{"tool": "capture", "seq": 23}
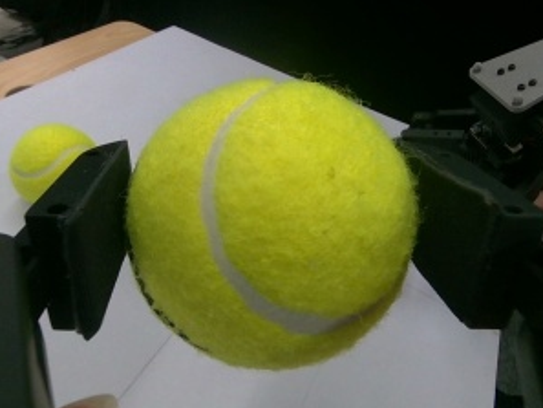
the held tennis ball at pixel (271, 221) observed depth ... 6.0 cm
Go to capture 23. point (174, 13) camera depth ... 139.0 cm
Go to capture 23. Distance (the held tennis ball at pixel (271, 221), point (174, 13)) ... 153.5 cm
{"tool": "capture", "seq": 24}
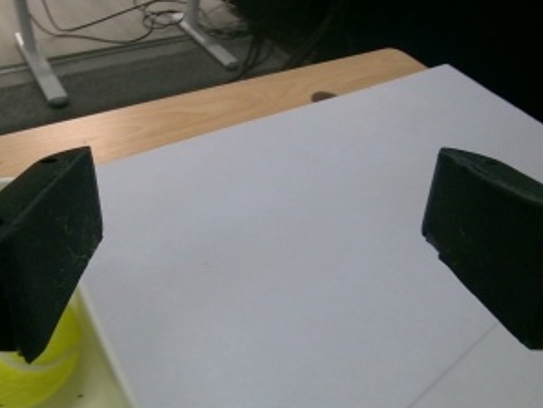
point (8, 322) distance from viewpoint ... 6.6 cm
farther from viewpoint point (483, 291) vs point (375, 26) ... Point (375, 26)
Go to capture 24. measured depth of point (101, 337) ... 24.1 cm
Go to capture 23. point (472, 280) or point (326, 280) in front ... Point (326, 280)
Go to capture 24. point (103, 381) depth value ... 23.4 cm
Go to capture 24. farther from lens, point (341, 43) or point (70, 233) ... Point (341, 43)
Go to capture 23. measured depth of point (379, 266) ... 6.8 cm
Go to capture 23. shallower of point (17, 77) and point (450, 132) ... Point (450, 132)
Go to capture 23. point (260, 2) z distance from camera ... 116.4 cm
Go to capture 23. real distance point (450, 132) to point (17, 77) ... 47.9 cm
